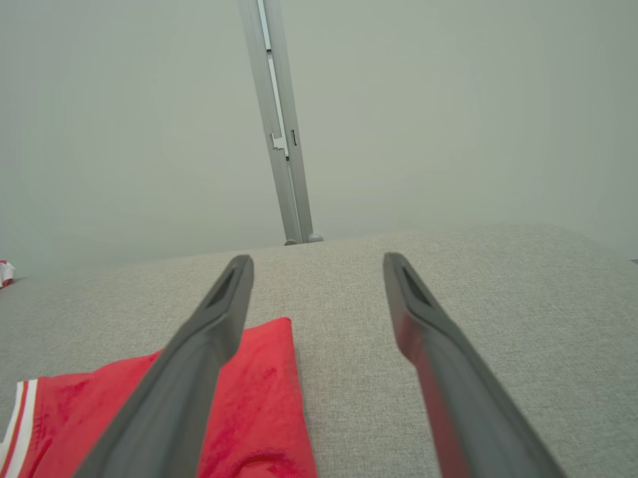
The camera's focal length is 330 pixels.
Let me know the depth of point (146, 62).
around 67 centimeters
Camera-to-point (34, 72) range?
around 67 centimeters
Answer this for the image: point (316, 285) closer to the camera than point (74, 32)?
yes
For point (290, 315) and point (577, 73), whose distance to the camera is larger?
point (577, 73)
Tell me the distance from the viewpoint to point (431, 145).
around 75 centimeters
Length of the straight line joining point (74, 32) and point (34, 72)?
around 13 centimeters
